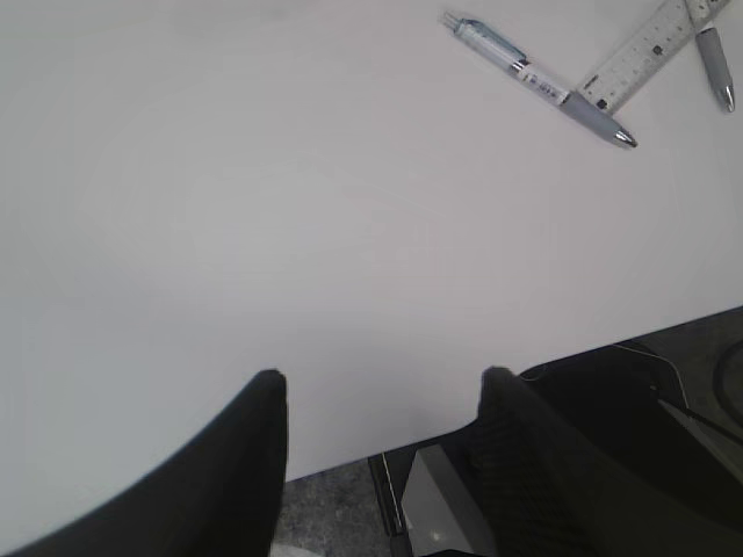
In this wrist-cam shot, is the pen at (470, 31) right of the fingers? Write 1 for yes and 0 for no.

1

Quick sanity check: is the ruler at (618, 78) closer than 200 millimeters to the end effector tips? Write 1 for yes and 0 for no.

0

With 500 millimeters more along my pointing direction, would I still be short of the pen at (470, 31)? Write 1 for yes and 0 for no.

0

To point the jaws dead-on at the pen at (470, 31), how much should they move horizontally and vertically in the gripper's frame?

58 millimeters right and 77 millimeters up

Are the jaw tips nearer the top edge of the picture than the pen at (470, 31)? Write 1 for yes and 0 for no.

0

